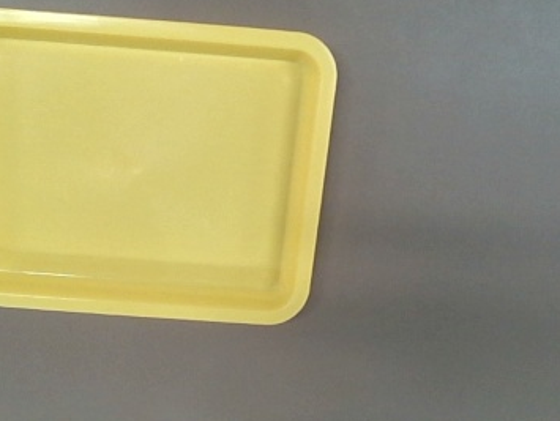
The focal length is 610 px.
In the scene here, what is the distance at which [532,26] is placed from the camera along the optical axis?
570 mm

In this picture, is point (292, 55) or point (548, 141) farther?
point (548, 141)

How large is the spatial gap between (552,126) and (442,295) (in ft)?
0.611

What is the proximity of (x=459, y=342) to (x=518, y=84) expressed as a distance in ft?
0.837

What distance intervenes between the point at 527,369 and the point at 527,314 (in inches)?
2.41

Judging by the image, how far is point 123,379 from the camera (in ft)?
1.965

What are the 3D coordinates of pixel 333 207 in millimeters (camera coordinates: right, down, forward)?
(48, -3, 586)

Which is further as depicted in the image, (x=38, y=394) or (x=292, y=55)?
(x=38, y=394)

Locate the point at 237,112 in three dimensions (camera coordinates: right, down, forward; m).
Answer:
(-0.040, -0.089, 0.555)

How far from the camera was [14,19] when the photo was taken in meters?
0.487

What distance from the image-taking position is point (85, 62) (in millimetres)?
525

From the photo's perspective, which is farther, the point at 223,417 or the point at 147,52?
the point at 223,417

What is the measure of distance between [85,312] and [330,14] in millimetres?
358

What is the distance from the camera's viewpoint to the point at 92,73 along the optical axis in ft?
1.732

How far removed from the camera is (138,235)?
56.8 centimetres

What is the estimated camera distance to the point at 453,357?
639mm

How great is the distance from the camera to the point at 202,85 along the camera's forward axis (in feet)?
1.786

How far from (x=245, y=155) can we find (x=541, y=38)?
282 millimetres

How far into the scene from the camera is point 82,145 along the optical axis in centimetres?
54.2

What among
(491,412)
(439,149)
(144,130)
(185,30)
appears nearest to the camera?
(185,30)

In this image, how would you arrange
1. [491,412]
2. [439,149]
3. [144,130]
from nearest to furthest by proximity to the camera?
[144,130] → [439,149] → [491,412]

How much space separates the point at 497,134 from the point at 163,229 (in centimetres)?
32.1

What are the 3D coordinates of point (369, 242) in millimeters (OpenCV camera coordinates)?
(83, 30, 598)
